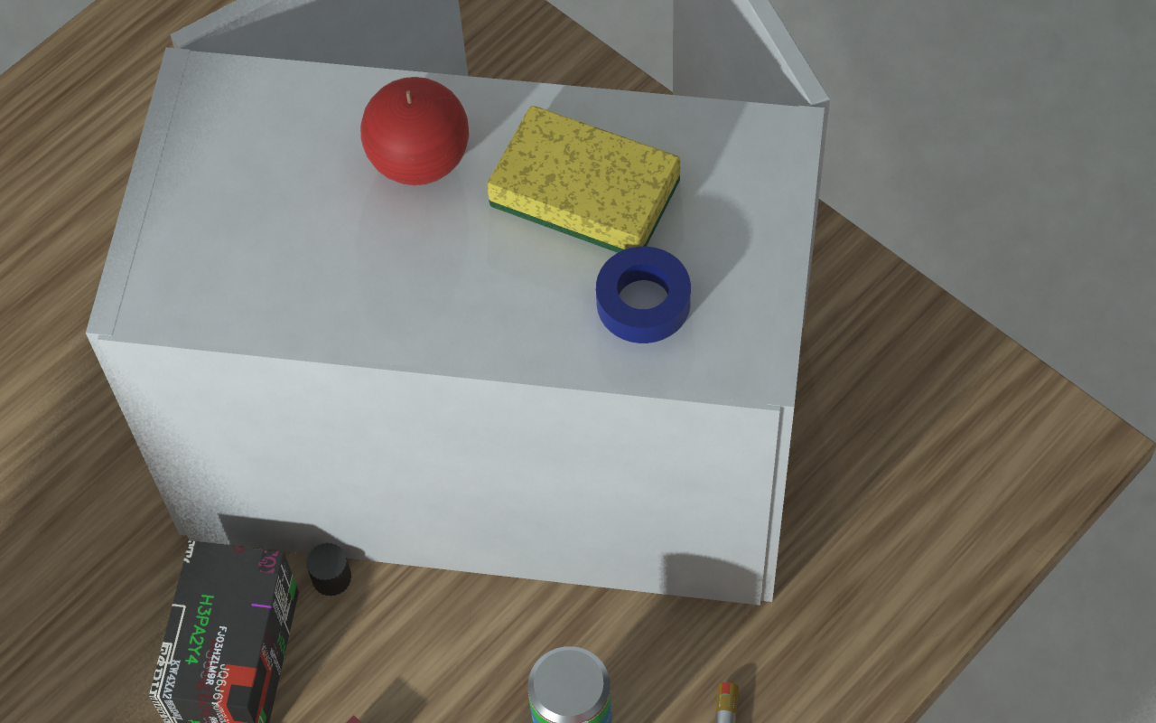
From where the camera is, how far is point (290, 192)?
4.586 feet

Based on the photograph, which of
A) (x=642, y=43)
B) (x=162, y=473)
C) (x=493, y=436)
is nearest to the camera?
(x=493, y=436)

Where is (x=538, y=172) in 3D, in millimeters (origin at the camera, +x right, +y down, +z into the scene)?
(-25, -118, 1369)

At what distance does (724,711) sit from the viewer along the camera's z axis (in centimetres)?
151.9

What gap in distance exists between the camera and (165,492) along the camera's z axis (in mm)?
1550

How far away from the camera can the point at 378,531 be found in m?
1.55

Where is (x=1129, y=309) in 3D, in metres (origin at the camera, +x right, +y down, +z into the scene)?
(0.603, -0.057, 2.394)

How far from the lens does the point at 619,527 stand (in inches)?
58.56

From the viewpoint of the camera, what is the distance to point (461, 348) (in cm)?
133.8

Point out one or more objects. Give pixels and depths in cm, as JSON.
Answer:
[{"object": "box", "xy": [225, 635], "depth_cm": 149.6}]

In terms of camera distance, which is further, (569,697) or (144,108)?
(144,108)

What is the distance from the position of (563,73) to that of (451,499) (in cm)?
46.6

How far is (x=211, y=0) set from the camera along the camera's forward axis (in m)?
1.85

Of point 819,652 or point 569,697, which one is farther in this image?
point 819,652

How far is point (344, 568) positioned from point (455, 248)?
0.30 metres

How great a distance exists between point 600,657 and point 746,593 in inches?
4.47

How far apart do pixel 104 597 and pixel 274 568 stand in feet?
0.51

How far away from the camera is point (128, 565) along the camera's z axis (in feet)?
5.26
